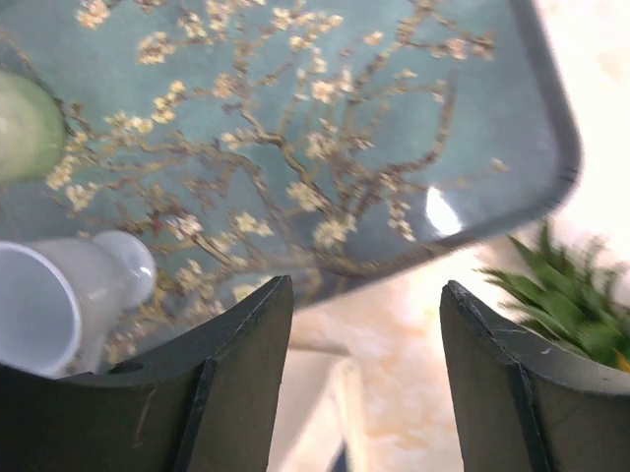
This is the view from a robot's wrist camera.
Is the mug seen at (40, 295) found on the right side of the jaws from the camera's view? no
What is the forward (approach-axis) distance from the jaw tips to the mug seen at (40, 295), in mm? approximately 64 mm
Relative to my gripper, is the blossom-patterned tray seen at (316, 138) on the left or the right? left
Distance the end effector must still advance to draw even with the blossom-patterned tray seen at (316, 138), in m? approximately 0.174 m
